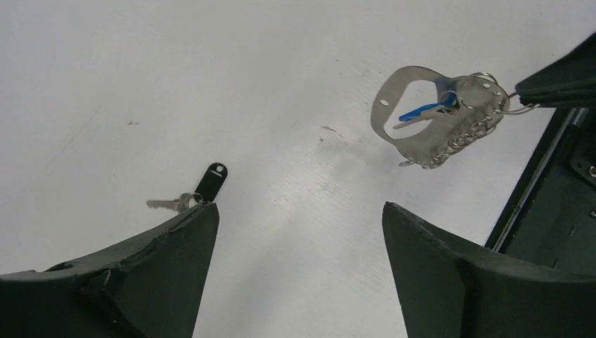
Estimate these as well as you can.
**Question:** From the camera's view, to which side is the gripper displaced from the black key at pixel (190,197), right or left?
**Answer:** right

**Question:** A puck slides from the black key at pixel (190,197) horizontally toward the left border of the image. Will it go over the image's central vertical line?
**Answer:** no

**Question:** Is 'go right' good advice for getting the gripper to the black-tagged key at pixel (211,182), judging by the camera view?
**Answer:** no

